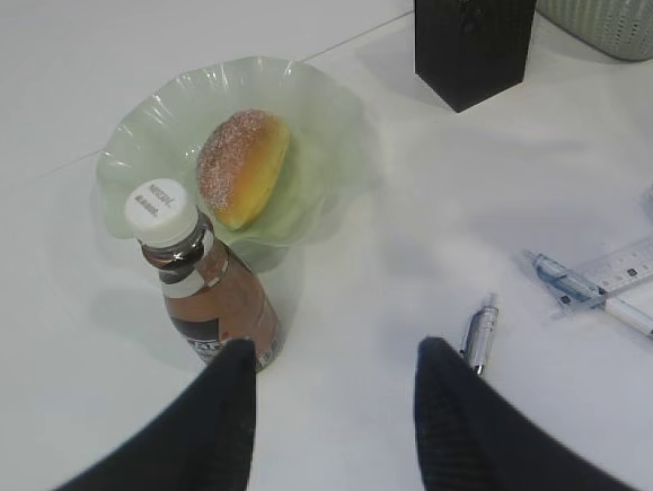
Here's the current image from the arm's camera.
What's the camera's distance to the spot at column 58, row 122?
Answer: About 57.2 centimeters.
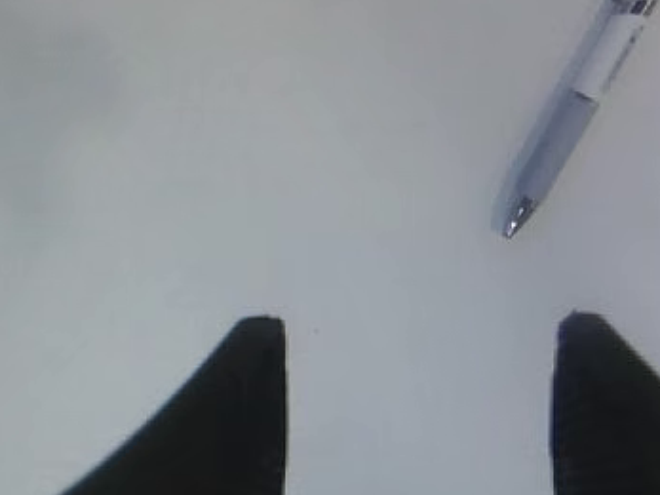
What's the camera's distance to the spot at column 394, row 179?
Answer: About 32.6 centimeters.
